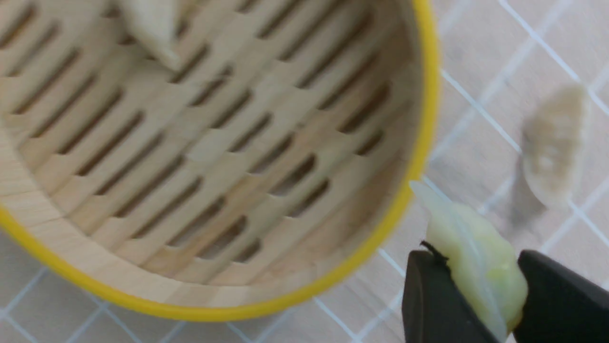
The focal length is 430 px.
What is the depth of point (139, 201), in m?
0.222
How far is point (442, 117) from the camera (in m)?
0.237
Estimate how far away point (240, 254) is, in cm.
22.5
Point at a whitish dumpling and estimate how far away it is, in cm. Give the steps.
Position in the image: (557, 129)
Endpoints: (544, 205), (563, 88)
Span in the image = sqrt((563 - 544)^2 + (205 - 88)^2) = 119 px
Real span ≈ 6.5 cm
Distance from the camera = focal length * real span / span in the image = 430 * 6.5 / 119 = 23.5 cm
